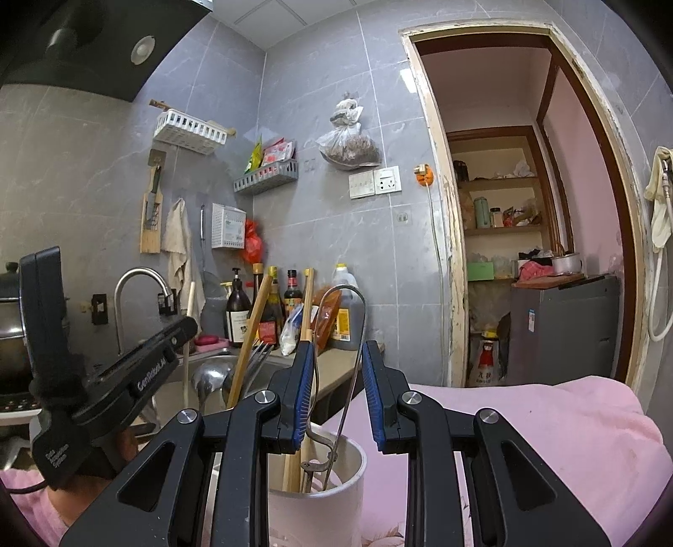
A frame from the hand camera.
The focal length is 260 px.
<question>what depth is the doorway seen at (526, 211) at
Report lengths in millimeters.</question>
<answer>About 1538 millimeters</answer>
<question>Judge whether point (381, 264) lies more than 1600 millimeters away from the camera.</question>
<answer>No</answer>
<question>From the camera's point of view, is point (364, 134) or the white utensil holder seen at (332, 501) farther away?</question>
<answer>Point (364, 134)</answer>
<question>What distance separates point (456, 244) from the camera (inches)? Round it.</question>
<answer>About 26 inches</answer>
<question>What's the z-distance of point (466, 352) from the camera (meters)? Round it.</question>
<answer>About 0.68 meters</answer>
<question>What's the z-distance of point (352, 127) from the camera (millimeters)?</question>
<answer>About 723 millimeters</answer>
